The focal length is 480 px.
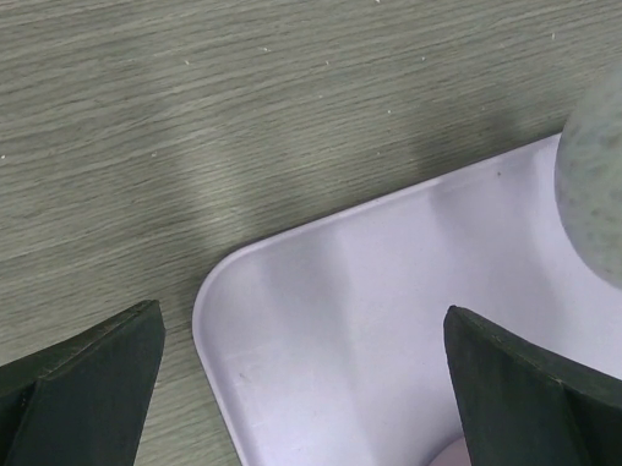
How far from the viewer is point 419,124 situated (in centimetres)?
24.2

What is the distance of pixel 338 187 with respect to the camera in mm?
230

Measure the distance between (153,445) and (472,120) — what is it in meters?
0.221

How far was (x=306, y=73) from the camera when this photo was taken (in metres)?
0.225

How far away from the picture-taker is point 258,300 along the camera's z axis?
219mm

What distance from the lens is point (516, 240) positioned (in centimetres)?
25.7

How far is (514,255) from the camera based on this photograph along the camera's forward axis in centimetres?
25.7

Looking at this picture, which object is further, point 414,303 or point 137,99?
point 414,303

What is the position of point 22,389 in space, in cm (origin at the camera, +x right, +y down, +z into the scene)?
(-4.8, 2.6, 7.8)

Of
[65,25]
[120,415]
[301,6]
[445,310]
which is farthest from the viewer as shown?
[445,310]

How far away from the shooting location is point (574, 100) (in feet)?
0.877

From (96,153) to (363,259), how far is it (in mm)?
128

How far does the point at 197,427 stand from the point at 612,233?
7.23 inches

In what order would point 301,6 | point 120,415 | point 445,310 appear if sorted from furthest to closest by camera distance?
point 445,310 → point 301,6 → point 120,415

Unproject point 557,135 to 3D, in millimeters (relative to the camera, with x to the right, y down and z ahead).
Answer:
(133, -53, 261)

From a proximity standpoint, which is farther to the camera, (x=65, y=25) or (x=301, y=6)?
(x=301, y=6)

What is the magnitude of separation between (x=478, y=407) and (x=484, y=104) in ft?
0.591

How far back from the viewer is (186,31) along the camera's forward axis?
21.1 cm

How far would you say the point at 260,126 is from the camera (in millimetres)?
220

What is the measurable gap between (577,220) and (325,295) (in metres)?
0.111

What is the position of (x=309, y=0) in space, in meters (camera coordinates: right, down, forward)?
(-0.001, -0.107, 0.225)

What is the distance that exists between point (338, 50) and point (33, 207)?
151mm

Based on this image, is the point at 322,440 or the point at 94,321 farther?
the point at 322,440
